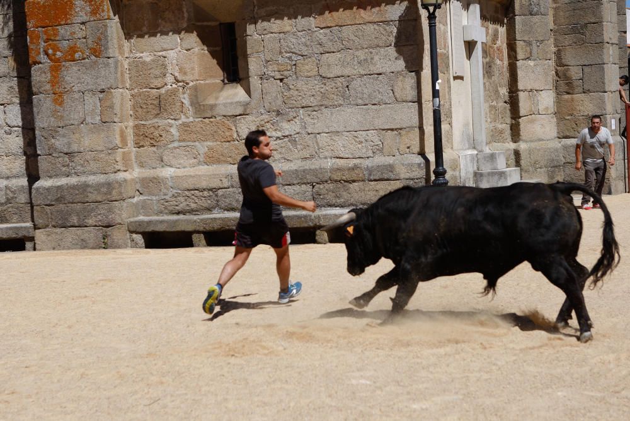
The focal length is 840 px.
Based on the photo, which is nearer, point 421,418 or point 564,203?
point 421,418

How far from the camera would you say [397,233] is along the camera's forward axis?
603 cm

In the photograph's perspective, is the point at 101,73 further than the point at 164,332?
Yes

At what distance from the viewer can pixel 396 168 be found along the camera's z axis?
1028cm

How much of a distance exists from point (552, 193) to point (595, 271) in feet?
2.08

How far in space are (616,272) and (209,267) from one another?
4127 millimetres

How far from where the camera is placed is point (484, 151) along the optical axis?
12492 mm

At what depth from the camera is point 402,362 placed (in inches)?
197

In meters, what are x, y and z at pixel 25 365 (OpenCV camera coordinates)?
(-1.84, 0.98, 5.36)

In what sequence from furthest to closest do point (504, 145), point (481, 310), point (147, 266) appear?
point (504, 145) → point (147, 266) → point (481, 310)

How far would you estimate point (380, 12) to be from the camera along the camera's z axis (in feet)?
33.7

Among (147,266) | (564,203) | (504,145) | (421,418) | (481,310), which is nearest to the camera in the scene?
(421,418)

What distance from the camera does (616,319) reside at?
5.94m

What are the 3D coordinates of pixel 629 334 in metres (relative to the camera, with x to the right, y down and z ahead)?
(2.03, 0.80, 5.45)

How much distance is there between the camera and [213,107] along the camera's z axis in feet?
36.0

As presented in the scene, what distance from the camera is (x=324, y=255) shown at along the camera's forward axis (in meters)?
9.55

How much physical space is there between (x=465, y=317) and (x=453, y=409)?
2.19m

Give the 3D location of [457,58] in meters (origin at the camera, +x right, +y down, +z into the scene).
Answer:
(1.95, -2.08, 11.55)

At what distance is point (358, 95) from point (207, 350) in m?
5.58

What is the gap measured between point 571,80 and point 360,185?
6578 millimetres

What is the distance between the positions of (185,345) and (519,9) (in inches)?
414

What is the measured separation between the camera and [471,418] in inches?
154

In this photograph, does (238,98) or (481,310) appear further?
(238,98)
